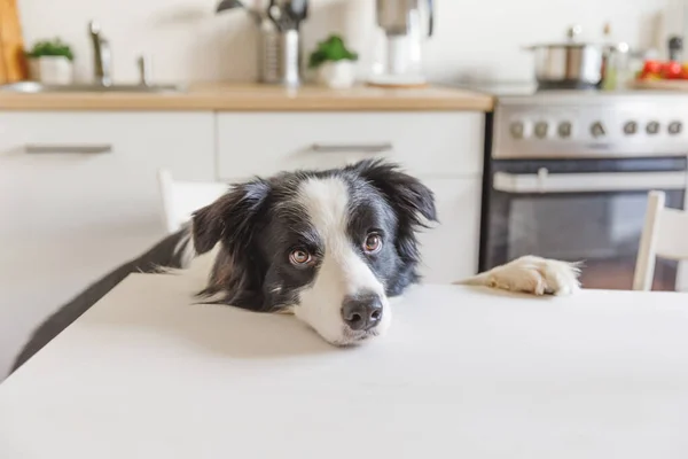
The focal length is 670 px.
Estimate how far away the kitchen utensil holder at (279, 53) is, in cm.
283.6
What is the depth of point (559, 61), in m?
2.561
